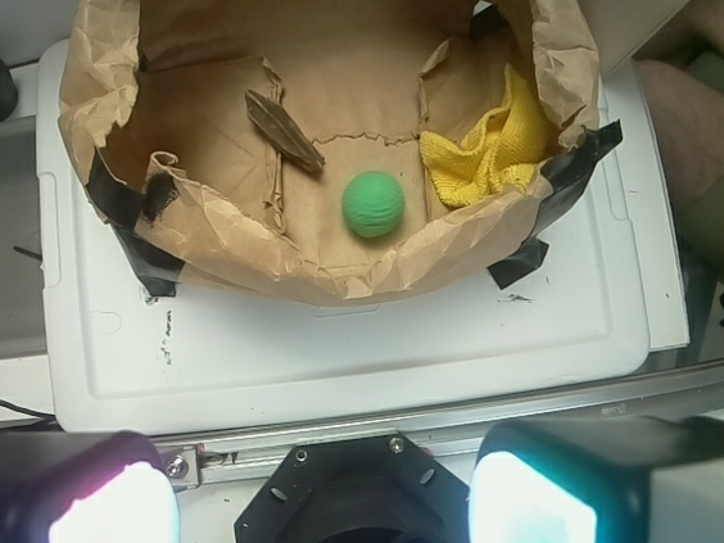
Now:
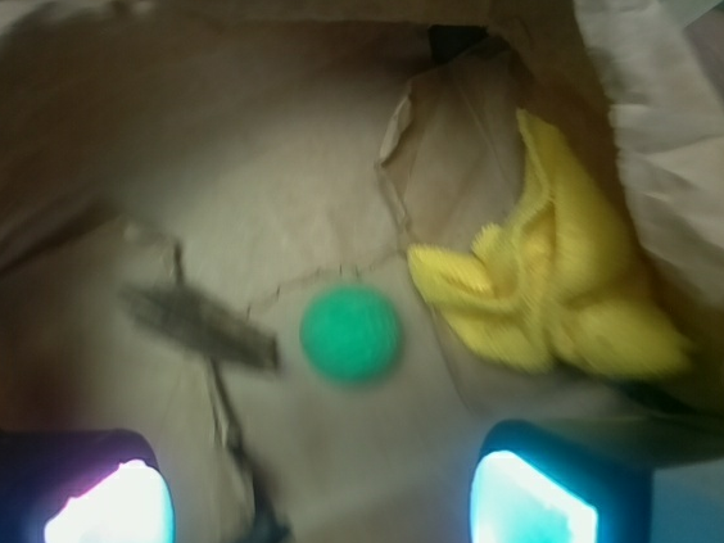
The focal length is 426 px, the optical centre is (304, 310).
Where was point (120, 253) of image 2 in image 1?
[247, 81]
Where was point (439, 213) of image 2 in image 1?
[447, 121]
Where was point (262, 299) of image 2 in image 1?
[323, 138]
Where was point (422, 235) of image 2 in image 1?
[433, 129]
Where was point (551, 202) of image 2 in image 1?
[509, 108]
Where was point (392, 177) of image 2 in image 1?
[425, 88]
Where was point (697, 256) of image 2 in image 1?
[561, 96]
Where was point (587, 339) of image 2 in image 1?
[510, 182]
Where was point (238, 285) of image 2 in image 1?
[311, 125]
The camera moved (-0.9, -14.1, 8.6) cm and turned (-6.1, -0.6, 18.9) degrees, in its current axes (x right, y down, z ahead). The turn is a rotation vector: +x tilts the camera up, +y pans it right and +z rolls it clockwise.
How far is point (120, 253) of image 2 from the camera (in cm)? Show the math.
Match in image 1: (247, 81)
Lens distortion: small
Corrected for the turn = (247, 81) rotated by (6.1, 0.6, -18.9) degrees = (165, 53)
Parallax in y = 53 - 253 = -200 px
Pixels from centre = 53 - 310 = -257 px
Depth = (focal length × move down - pixels from centre × move ahead) / parallax = (426 × (-14.1) - (-257) × 8.6) / (-200) = (-6006.6 - (-2210.2)) / (-200) = -3796.4 / (-200) = 19.0 cm
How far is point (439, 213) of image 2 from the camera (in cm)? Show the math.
Match in image 1: (447, 121)
Lens distortion: small
Corrected for the turn = (447, 121) rotated by (6.1, 0.6, -18.9) degrees = (380, 24)
Parallax in y = 24 - 213 = -189 px
Pixels from centre = 24 - 310 = -286 px
Depth = (focal length × move down - pixels from centre × move ahead) / parallax = (426 × (-14.1) - (-286) × 8.6) / (-189) = (-6006.6 - (-2459.6)) / (-189) = -3547 / (-189) = 18.8 cm
